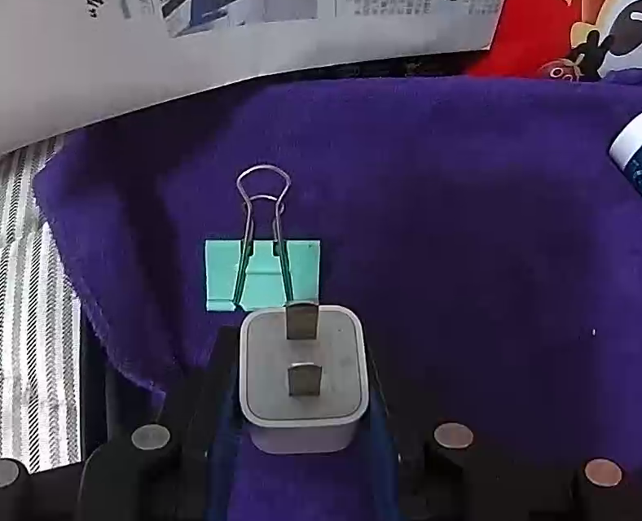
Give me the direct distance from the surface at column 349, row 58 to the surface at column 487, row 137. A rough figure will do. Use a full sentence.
The distance of the surface at column 349, row 58 from the surface at column 487, row 137 is about 82 mm.
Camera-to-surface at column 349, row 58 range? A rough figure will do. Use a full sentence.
Seen from the camera, the surface at column 349, row 58 lies at a depth of 192 mm.
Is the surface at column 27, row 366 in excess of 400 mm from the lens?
No.
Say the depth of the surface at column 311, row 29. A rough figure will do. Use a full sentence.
The range from the camera to the surface at column 311, row 29 is 177 mm.
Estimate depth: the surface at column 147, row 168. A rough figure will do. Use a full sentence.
The distance between the lens and the surface at column 147, row 168 is 186 mm.
